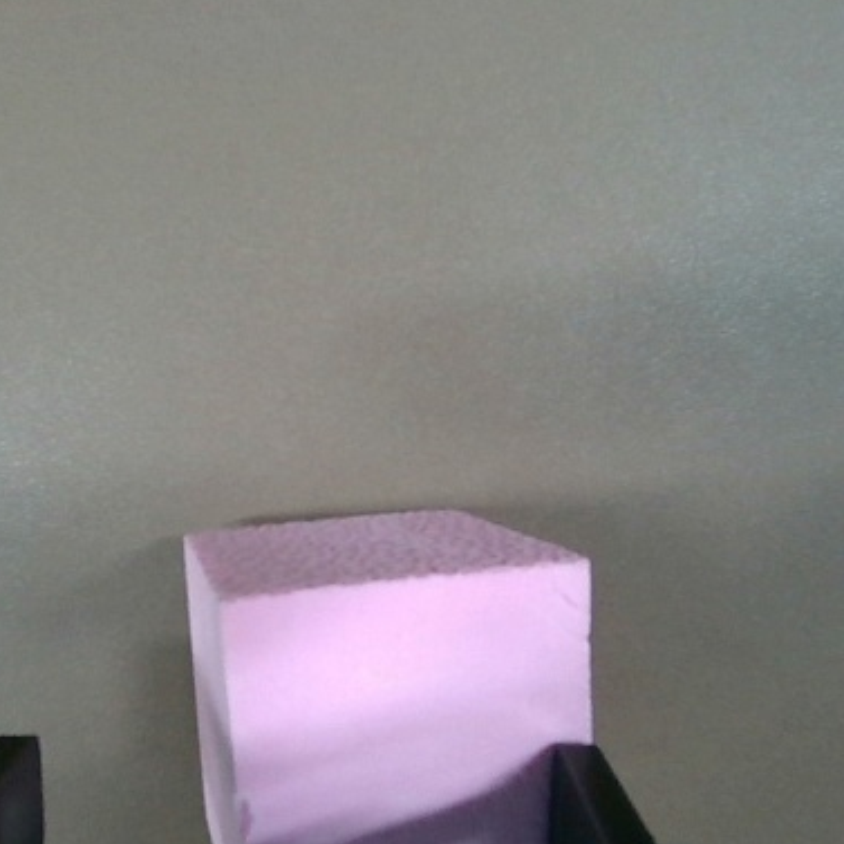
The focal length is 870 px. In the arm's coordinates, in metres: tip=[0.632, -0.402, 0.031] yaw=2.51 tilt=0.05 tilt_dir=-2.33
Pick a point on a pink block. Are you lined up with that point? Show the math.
Pink block: pixel (390, 730)
Where the gripper would land: (297, 787)
Offset right in the image: about 0.017 m
Offset up in the image: about 0.020 m
Image right, in the arm's axes = (cos(yaw), sin(yaw)) = (cos(2.51), sin(2.51)) = (-0.807, 0.590)
Image up, in the arm's axes = (-sin(yaw), cos(yaw)) = (-0.590, -0.807)
Move = offset right * image right + offset up * image up = 0.017 * (-0.807, 0.590) + 0.020 * (-0.590, -0.807) = (-0.026, -0.006) m
New position = tip + move = (0.632, -0.402) + (-0.026, -0.006) = (0.606, -0.408) m
Distance to move = sqrt((-0.026)^2 + (-0.006)^2) = 0.027 m
Lined up (within 0.02 m)? 0.027 >= 0.02, so no
